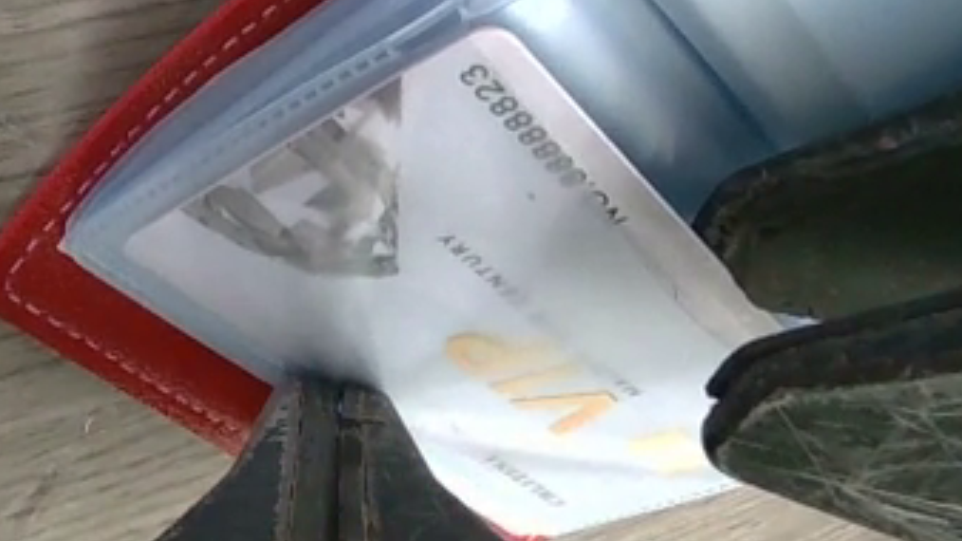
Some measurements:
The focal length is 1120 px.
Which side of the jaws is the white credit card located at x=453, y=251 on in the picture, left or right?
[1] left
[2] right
2
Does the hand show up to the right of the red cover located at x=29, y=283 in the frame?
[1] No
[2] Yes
2
